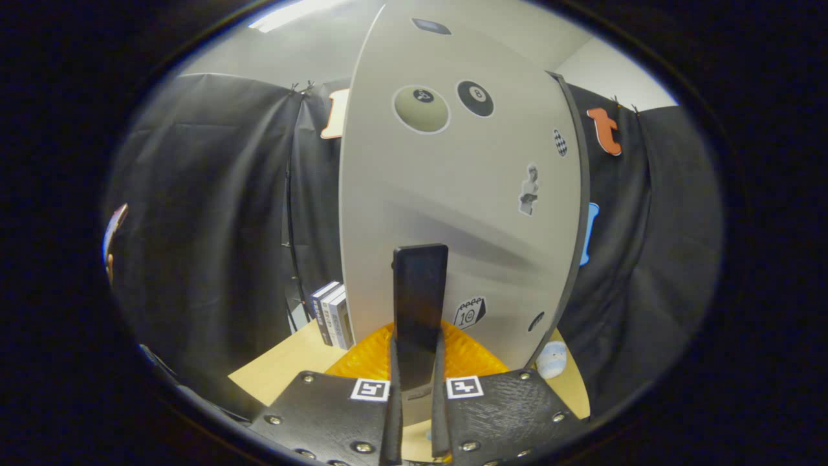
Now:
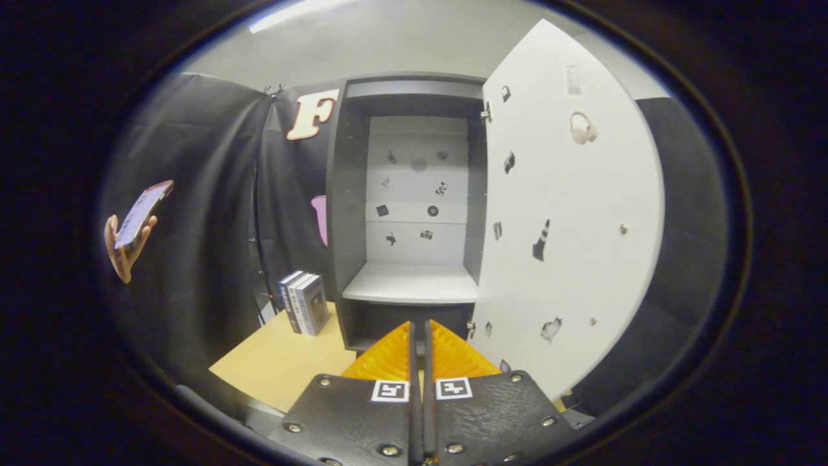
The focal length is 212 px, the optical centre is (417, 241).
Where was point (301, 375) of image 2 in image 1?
hidden
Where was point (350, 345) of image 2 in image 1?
hidden
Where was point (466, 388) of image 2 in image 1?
on the gripper
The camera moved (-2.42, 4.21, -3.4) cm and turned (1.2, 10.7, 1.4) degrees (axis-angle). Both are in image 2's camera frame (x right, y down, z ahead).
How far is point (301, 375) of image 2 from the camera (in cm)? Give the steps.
In image 1: hidden, so can't triangulate
Depth by eye ≈ 44.6 cm
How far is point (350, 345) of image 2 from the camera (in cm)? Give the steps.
In image 1: hidden, so can't triangulate
Depth by eye ≈ 50.8 cm
